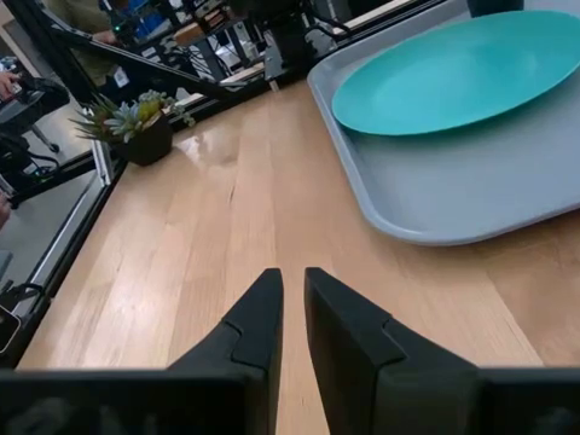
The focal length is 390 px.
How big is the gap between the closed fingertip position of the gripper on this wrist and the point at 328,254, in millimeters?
209

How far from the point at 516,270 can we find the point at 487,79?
255mm

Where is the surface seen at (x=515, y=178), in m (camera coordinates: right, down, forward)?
(0.165, -0.029, 0.298)

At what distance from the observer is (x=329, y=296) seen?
0.088 metres

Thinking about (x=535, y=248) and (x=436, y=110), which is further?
(x=436, y=110)

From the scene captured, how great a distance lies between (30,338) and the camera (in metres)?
0.399

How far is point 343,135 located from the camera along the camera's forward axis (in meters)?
0.422

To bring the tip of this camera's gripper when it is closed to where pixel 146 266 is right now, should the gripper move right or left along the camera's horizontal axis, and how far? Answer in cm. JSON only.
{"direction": "left", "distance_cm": 15.7}

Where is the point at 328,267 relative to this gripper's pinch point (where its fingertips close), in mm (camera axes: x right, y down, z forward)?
(26, 20, 196)

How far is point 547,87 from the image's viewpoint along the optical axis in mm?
340

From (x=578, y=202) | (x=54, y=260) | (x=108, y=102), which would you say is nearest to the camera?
(x=578, y=202)

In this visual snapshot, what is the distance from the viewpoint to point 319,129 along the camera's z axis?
49.6cm

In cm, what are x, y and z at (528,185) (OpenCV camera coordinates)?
(16.8, -2.3, 28.7)

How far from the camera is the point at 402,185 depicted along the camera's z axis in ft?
1.129

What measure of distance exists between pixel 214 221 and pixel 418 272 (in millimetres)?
235

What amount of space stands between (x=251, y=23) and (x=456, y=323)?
0.574 metres

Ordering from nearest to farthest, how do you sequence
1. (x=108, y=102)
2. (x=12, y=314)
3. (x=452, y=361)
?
(x=452, y=361) → (x=12, y=314) → (x=108, y=102)

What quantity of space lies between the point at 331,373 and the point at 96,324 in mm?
353

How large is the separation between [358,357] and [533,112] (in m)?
0.357

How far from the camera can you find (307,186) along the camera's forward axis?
1.338 feet

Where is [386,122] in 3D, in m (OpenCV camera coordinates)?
(0.101, -0.101, 0.424)

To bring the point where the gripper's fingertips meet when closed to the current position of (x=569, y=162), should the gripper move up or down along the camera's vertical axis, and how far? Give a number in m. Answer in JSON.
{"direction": "up", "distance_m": 0.057}

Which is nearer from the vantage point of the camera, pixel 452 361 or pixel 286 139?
pixel 452 361

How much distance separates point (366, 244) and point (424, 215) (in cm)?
4.9

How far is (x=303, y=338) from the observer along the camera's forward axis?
0.859ft

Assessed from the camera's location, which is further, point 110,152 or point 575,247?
point 110,152

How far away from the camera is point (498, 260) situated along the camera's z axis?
253 mm
